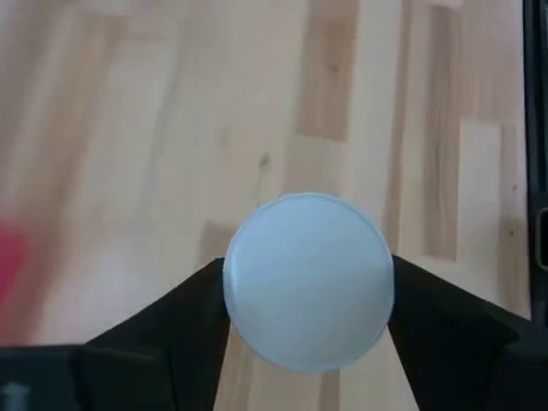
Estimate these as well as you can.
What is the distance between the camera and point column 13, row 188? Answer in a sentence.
It's roughly 23.3 centimetres from the lens.
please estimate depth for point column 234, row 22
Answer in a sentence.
I'd estimate 28.3 centimetres.
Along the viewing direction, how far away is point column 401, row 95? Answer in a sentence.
It's roughly 28.4 centimetres from the lens.
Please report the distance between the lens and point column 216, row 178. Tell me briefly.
Estimated at 25.0 centimetres.
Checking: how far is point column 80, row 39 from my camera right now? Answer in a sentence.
It's 26.5 centimetres away.
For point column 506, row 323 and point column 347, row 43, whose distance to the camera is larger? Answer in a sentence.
Point column 347, row 43 is deeper.
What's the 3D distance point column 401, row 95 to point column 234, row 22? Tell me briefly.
Straight line: 13.9 centimetres.
